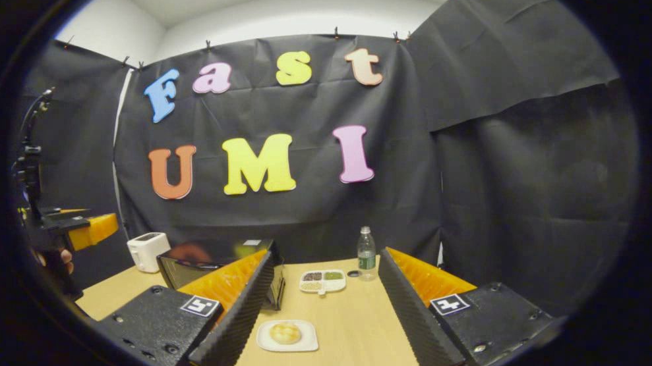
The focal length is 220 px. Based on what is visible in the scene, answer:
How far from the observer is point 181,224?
90.0 centimetres

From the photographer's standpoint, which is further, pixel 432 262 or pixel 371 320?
pixel 432 262

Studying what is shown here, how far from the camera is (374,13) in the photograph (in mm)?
1167

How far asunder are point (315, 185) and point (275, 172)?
202 mm

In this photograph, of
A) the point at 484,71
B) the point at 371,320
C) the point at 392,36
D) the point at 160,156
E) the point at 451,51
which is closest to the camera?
the point at 371,320

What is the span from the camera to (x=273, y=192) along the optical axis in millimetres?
983

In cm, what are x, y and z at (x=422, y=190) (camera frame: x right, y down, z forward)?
(49.8, 5.0, 101.1)

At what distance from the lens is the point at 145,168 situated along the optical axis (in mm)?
859

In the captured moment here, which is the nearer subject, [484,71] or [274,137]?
[484,71]

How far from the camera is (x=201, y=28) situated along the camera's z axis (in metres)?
1.069

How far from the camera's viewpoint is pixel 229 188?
95.6 cm

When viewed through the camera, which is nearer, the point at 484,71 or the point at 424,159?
the point at 484,71

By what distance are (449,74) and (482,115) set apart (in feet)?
1.087

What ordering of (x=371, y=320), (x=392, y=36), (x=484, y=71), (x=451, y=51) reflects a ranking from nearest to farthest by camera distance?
1. (x=371, y=320)
2. (x=484, y=71)
3. (x=451, y=51)
4. (x=392, y=36)

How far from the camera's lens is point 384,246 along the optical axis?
1.005m

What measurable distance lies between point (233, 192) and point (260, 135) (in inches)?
13.53

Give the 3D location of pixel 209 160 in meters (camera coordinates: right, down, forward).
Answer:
(-0.578, -0.121, 0.937)

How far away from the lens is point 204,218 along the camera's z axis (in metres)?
0.924

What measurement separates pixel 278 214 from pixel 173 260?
1.881 ft

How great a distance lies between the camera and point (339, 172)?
3.289ft

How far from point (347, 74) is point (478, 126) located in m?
0.753

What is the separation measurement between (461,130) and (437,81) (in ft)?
1.149

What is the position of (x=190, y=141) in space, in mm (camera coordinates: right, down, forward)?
(-704, -235, 919)
